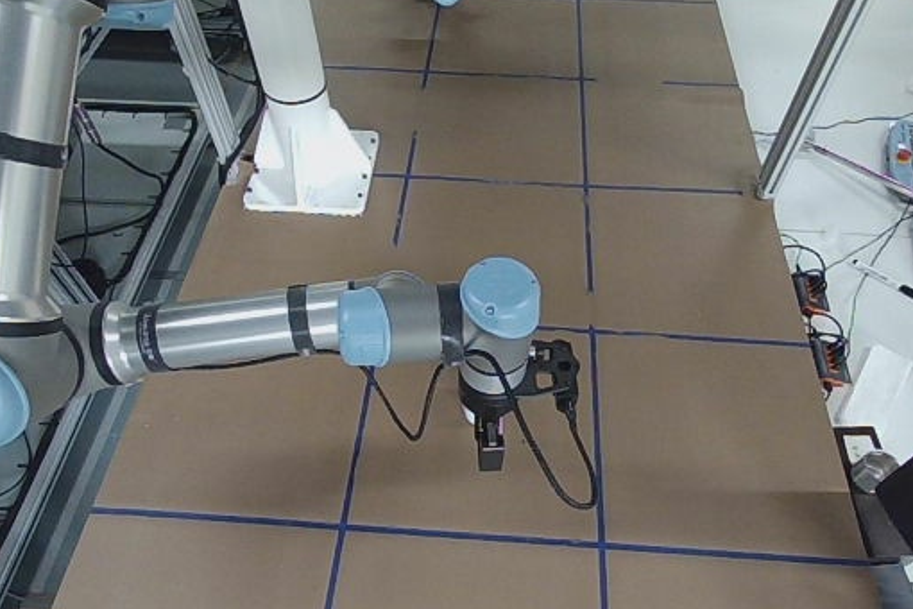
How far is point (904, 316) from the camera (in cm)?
139.4
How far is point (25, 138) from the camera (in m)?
0.553
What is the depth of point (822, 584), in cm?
97.5
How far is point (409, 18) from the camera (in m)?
1.868
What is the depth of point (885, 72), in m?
1.901
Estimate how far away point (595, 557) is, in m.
0.999
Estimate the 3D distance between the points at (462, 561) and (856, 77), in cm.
178.7
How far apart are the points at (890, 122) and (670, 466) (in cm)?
130.2
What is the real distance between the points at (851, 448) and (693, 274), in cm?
42.4
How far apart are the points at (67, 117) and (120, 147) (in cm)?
234.4
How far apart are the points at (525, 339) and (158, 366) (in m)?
0.411
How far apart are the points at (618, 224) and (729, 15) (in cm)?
114.8
